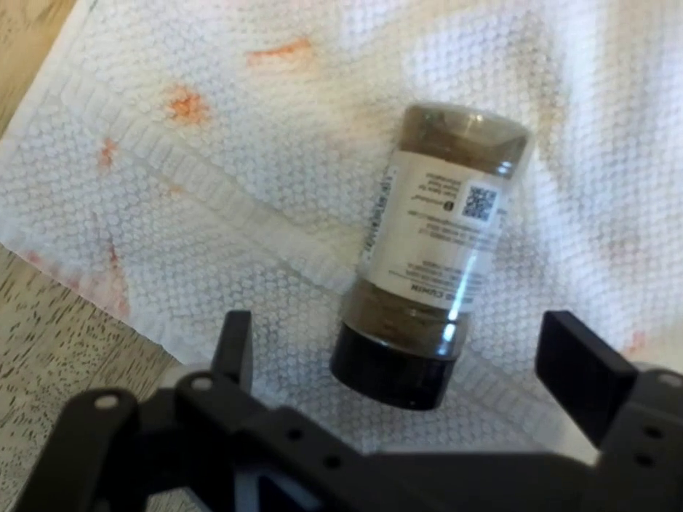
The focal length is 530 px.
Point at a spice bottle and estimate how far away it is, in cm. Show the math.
Pixel: (460, 157)
Opposite edges: (377, 400), (475, 110)
Span in the image = sqrt((475 - 377)^2 + (400 - 110)^2) = 306 px
Real span: about 10.9 cm
Depth = focal length * real span / span in the image = 530 * 10.9 / 306 = 18.9 cm
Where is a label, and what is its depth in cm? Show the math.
Pixel: (430, 241)
Opposite edges: (414, 300), (454, 164)
Span in the image = sqrt((454 - 414)^2 + (300 - 164)^2) = 142 px
Real span: about 4.9 cm
Depth = focal length * real span / span in the image = 530 * 4.9 / 142 = 18.3 cm
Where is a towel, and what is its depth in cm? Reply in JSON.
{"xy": [182, 177], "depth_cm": 21.5}
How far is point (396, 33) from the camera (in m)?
0.204
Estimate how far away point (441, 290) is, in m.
0.188
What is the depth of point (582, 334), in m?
0.139
